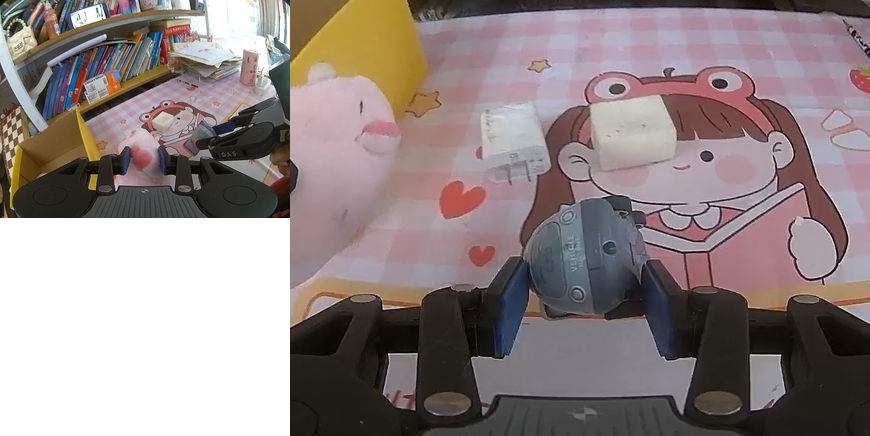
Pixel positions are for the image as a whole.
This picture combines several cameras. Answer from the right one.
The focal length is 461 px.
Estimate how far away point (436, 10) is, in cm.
56.9
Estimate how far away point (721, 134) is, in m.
0.332
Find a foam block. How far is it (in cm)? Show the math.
Pixel: (631, 132)
Opposite edges: (591, 138), (675, 126)
Size in the image = sqrt((675 - 591)^2 + (138 - 126)^2) = 85 px
True size: about 5.6 cm
Distance = focal length * true size / size in the image = 461 * 5.6 / 85 = 30.4 cm
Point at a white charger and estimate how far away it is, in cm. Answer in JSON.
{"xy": [513, 140], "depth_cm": 30.8}
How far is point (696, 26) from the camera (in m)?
0.442
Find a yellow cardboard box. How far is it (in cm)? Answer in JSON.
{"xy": [363, 26], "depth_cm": 31.6}
